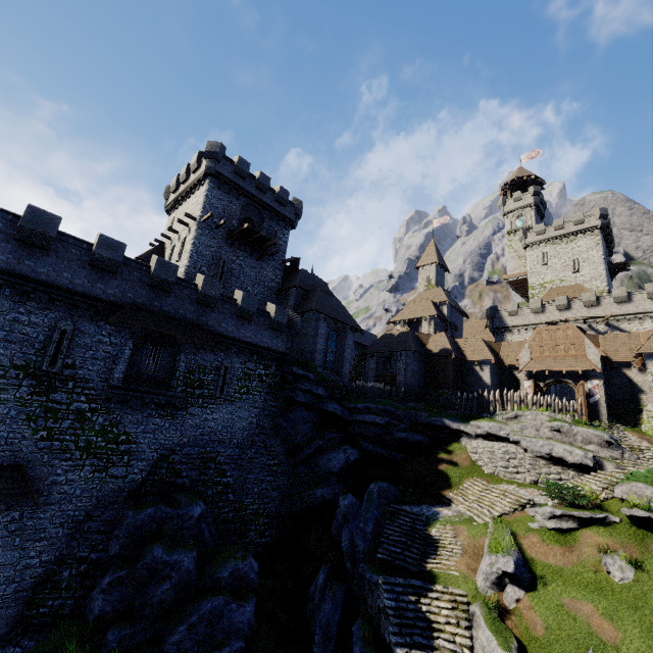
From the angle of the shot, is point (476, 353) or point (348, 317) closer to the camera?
point (348, 317)

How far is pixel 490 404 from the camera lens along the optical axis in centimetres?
2886

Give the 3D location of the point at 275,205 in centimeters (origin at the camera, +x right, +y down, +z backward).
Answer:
(-539, -1289, -3481)

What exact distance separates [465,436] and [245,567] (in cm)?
1862

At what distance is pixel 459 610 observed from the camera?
48.2ft

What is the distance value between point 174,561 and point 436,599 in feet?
41.1

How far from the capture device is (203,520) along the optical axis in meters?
18.7

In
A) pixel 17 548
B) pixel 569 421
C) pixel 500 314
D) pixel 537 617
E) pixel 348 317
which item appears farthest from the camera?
pixel 500 314

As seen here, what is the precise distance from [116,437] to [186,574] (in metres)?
7.90

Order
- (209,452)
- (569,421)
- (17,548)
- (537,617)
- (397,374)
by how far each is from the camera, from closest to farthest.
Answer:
(537,617) → (17,548) → (209,452) → (569,421) → (397,374)

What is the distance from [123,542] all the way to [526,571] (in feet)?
62.3

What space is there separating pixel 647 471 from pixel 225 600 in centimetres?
2165

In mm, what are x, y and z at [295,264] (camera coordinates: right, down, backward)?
(-3565, -7072, -37406)

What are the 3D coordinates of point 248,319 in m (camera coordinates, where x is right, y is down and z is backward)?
(-5.75, -0.49, -24.05)

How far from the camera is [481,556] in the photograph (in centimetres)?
1675

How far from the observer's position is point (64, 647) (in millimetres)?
13133

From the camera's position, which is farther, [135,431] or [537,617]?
[135,431]

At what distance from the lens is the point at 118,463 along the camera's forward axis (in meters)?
17.8

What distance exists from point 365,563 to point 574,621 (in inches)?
353

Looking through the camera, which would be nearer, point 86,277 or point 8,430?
point 8,430

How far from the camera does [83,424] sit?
1694 cm

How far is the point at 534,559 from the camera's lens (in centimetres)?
1585

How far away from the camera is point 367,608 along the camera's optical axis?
16.6 m
